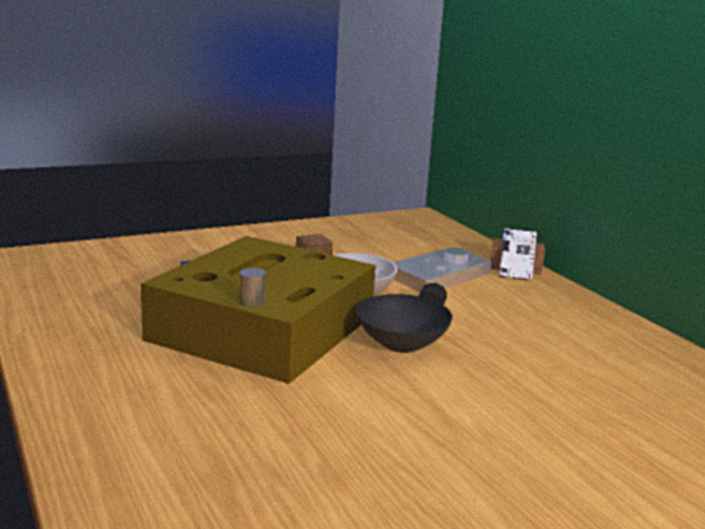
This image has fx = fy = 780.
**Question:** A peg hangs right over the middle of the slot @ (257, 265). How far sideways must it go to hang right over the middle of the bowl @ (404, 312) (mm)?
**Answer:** 196

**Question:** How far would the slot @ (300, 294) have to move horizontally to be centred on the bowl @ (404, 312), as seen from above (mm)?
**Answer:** 131

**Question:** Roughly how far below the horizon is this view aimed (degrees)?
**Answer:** 21

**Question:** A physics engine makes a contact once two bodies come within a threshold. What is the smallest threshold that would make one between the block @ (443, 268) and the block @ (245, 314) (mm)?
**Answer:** 116

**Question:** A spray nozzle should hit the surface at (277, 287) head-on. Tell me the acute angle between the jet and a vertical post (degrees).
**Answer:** 0

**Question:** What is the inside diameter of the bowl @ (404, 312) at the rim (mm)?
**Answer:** 117

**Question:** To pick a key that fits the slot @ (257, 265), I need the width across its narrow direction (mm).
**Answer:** 38

